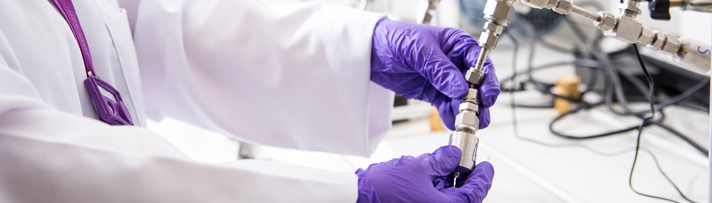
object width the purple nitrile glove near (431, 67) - 9.6 centimetres
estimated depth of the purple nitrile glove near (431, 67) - 53.7 centimetres
